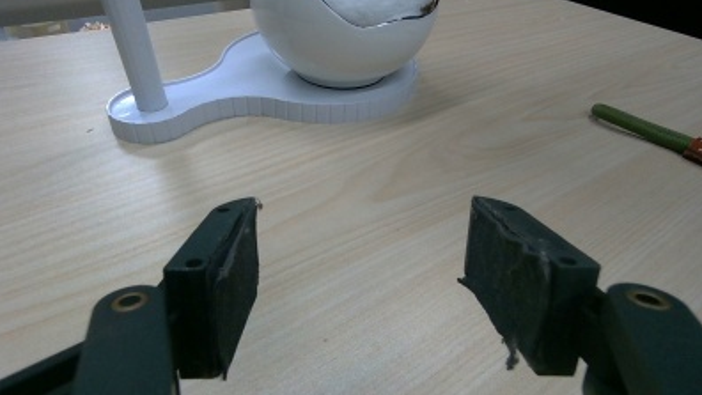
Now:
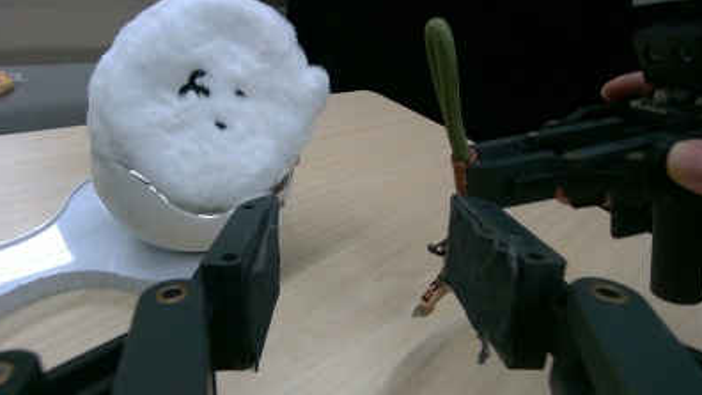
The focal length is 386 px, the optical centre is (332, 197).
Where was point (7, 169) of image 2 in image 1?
[169, 40]
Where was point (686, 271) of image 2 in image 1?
out of view
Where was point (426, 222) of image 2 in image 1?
[571, 80]
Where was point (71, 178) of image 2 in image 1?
[219, 46]
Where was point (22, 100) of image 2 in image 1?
hidden
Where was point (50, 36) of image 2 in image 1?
out of view
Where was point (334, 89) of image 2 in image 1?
hidden
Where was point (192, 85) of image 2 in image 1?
out of view
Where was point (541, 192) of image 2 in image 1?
moved
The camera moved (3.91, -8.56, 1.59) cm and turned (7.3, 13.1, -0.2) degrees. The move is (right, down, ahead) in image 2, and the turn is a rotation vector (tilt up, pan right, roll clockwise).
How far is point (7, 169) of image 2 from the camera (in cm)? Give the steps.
Match in image 1: (169, 40)
Lens distortion: small
With the camera's turn undone = (169, 40) rotated by (-7.3, -13.1, 0.2) degrees = (63, 77)
Disparity in y = 77 - 169 = -92 px
Pixels from centre = 77 - 197 = -120 px
Depth = (focal length * move down - pixels from centre * move ahead) / disparity = (386 * (-8.56) - (-120) * 1.59) / (-92) = (-3304.16 - (-190.8)) / (-92) = -3113.36 / (-92) = 33.8 cm
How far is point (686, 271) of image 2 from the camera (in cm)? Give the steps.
Match in image 1: out of view, so can't triangulate
Estimated depth ≈ 19.1 cm
